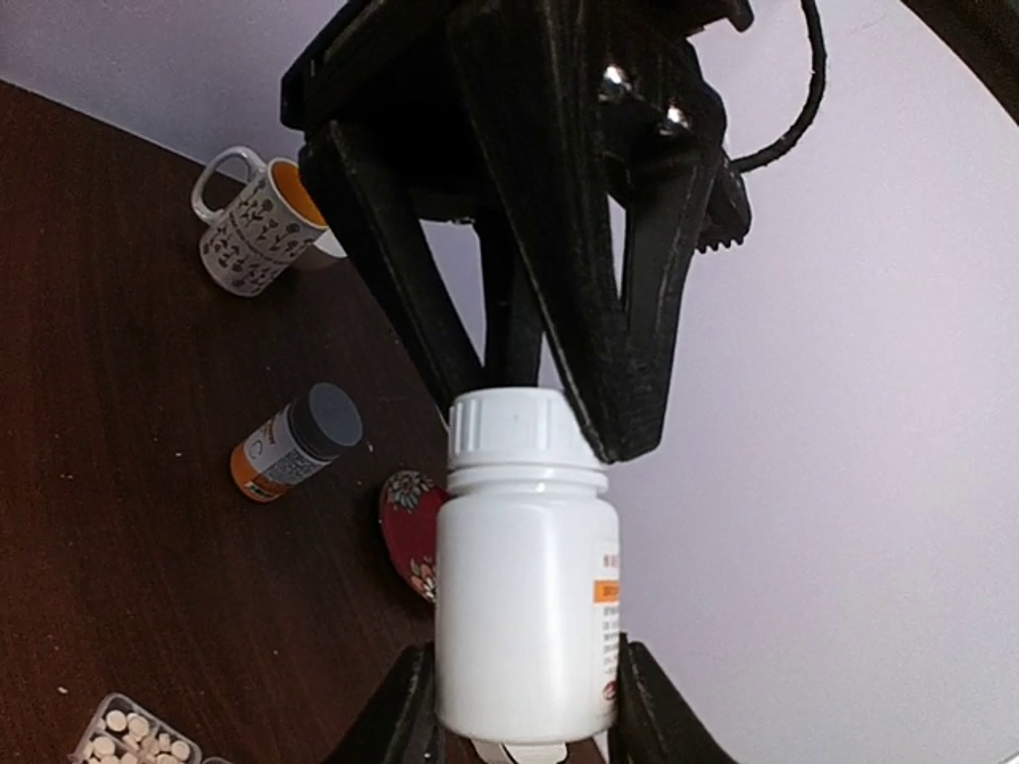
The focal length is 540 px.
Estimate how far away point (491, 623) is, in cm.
7.6
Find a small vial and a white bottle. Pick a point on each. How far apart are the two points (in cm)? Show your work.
Small vial: at (316, 428), depth ≈ 34.7 cm
White bottle: at (529, 534), depth ≈ 8.0 cm
Gap in the image plane ≈ 13.8 cm
Depth gap = 34.7 - 8.0 = 26.7 cm
Distance = sqrt(gap in the image plane^2 + depth gap^2) = sqrt(13.8^2 + 26.7^2) = 30.1 cm
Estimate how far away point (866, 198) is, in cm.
57.9
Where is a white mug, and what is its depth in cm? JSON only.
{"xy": [271, 222], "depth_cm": 43.2}
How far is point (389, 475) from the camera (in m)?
0.567
